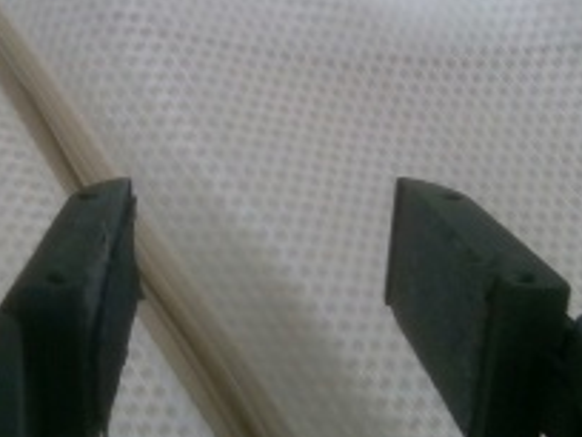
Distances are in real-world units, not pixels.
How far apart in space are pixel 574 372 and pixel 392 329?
3.71 inches

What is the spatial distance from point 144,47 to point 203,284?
0.080m

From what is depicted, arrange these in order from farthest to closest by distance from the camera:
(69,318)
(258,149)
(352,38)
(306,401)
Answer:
(352,38), (258,149), (306,401), (69,318)

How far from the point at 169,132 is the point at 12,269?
0.193 feet

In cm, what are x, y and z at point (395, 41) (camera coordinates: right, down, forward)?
(3.3, -5.8, 20.5)

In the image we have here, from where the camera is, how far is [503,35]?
0.212 m

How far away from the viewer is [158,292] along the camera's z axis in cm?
16.3

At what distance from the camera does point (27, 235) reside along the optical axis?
163 millimetres

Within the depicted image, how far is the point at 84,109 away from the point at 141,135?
0.020 m

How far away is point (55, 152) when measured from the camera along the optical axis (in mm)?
174

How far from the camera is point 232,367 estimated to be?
158 mm

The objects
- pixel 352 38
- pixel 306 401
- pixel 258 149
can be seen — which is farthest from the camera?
pixel 352 38

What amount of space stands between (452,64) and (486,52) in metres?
0.013

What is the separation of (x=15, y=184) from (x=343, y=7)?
12.0 cm

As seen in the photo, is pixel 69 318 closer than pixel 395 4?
Yes

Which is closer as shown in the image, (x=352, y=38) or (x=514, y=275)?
(x=514, y=275)

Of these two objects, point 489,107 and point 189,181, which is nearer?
point 189,181

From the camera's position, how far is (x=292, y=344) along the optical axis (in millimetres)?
161

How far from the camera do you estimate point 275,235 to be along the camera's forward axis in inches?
6.80

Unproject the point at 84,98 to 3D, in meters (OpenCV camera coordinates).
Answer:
(-0.063, -0.037, 0.181)

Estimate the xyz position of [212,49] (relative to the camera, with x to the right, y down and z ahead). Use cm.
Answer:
(-2.5, -5.4, 19.4)

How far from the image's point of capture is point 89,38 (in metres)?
0.189

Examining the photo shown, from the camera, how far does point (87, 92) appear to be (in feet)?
0.597
